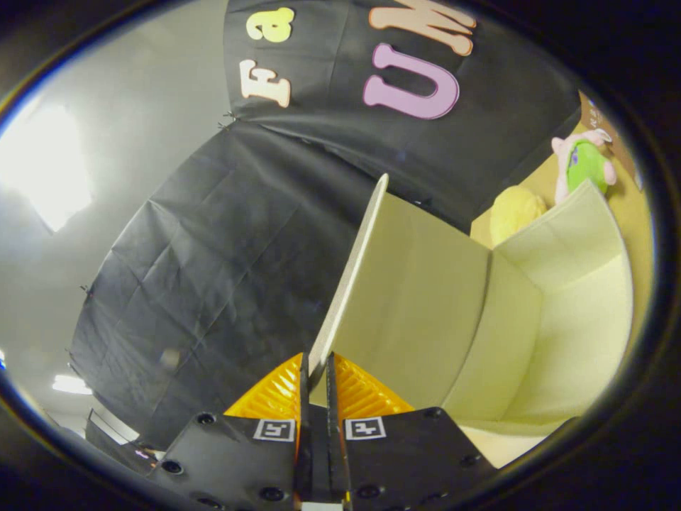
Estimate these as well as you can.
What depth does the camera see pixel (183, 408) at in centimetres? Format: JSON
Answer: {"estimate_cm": 50.5}
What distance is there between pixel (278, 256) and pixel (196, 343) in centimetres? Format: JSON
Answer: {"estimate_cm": 45.1}
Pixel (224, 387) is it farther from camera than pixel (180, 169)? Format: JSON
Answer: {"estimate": false}
